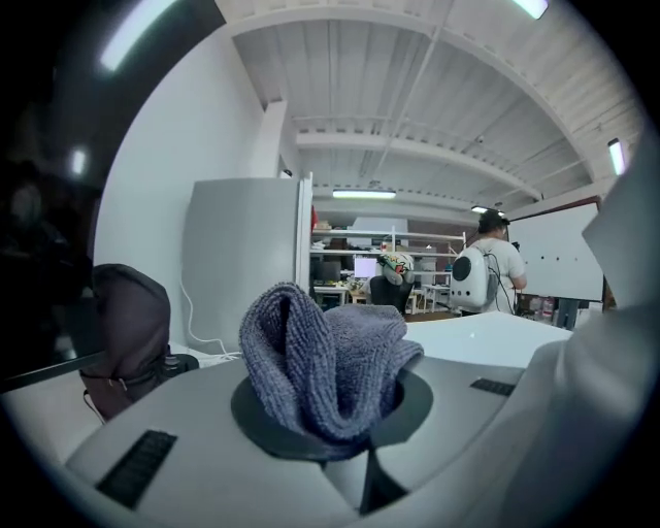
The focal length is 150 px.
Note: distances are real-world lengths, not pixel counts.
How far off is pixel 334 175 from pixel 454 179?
2.551 m

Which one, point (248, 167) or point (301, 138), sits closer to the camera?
point (248, 167)

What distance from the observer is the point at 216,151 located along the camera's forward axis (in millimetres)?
703

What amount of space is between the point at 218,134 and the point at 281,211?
76.8cm

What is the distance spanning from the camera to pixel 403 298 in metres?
1.600

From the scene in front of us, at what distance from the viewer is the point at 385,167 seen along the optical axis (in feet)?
8.308

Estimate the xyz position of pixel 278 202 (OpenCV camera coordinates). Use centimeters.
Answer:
(-19.5, -24.2, 59.2)

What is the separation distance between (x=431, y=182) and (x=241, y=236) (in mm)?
3760

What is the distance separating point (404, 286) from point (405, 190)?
2875mm

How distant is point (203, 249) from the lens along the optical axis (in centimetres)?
54.5

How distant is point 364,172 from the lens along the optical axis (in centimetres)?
273.8

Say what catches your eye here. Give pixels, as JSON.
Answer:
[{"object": "cloth", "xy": [326, 366]}]

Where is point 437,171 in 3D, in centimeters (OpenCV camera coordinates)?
(212.2, -174.2, 236.6)

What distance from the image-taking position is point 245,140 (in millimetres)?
997

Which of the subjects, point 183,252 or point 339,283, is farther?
point 339,283

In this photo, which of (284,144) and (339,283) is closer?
(284,144)

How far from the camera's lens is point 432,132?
150.5cm

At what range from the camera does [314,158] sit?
2358mm
